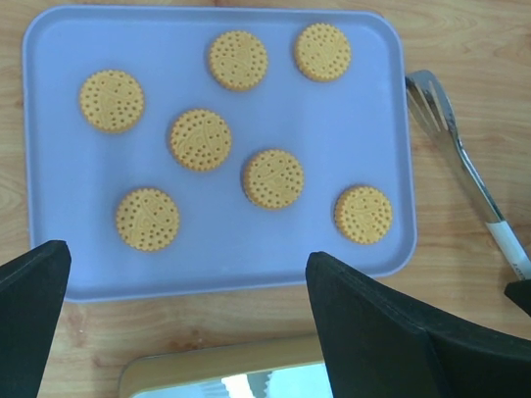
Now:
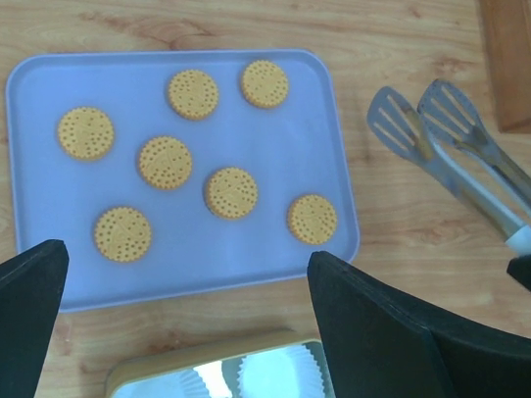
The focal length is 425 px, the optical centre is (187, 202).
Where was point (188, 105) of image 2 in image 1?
[231, 73]
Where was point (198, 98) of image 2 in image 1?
[243, 66]
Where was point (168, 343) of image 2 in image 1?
[191, 341]
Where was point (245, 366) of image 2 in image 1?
[272, 376]
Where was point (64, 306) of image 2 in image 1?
[77, 298]
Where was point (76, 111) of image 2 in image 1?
[102, 74]
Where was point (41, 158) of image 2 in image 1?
[60, 127]
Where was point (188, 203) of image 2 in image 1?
[223, 188]
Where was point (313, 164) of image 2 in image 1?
[371, 150]
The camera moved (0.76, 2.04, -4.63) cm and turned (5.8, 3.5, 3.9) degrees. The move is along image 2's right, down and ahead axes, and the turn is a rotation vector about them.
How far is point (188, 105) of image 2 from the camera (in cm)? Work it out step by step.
In image 1: (231, 73)
Lens distortion: small
With the camera's turn undone = (231, 73) rotated by (-5.8, -3.5, -3.9) degrees = (197, 117)
Disparity in y = 117 - 105 = 12 px
Pixels from centre = 117 - 202 = -85 px
Depth = (focal length * move down - pixels from centre * move ahead) / disparity = (425 * 2.04 - (-85) * (-4.63)) / 12 = (867 - 393.55) / 12 = 473.45 / 12 = 39.5 cm
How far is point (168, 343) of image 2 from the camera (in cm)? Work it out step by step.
In image 1: (191, 341)
Lens distortion: small
With the camera's turn undone = (191, 341) rotated by (-5.8, -3.5, -3.9) degrees = (176, 391)
Disparity in y = 391 - 343 = 48 px
Pixels from centre = 391 - 202 = 189 px
Depth = (focal length * move down - pixels from centre * move ahead) / disparity = (425 * 2.04 - 189 * (-4.63)) / 48 = (867 - (-875.07)) / 48 = 1742.07 / 48 = 36.3 cm
